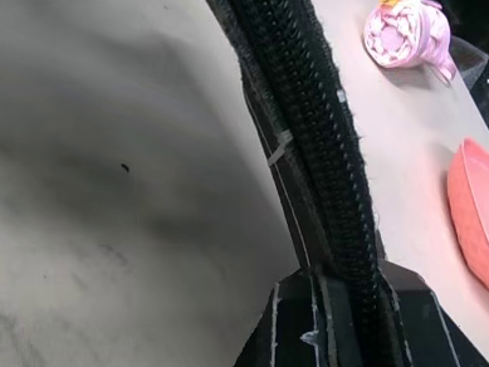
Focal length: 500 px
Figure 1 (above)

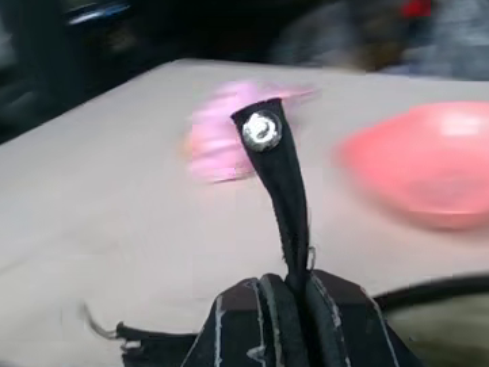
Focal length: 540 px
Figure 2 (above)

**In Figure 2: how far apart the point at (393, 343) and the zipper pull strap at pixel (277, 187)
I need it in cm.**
3.2 cm.

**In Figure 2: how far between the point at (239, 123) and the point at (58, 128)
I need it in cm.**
75.4 cm.

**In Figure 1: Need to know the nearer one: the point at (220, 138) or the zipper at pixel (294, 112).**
The zipper at pixel (294, 112).

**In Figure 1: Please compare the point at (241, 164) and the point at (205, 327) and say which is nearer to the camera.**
The point at (205, 327).

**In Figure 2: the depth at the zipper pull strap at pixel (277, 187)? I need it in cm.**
8.9 cm.

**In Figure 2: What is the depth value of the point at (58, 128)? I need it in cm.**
79.2 cm.

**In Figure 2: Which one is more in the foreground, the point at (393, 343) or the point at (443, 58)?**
The point at (393, 343).

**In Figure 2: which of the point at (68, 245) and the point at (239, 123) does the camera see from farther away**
The point at (68, 245).

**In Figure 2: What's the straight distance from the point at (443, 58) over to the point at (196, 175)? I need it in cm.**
55.8 cm.

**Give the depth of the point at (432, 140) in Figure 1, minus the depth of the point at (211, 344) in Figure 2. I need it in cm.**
36.1 cm.

